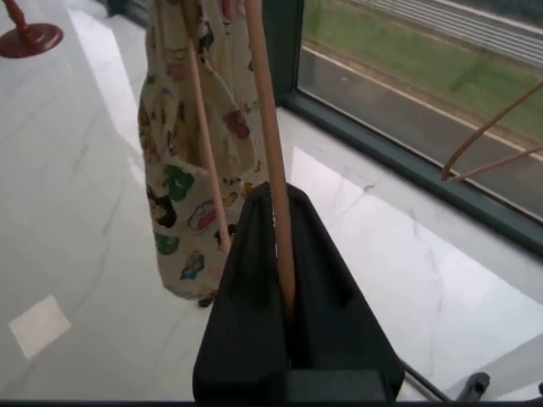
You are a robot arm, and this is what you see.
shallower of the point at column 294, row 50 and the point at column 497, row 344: the point at column 497, row 344
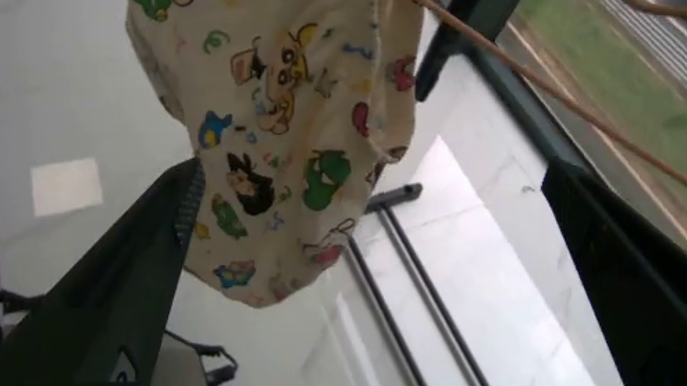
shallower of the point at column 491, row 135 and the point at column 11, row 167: the point at column 11, row 167
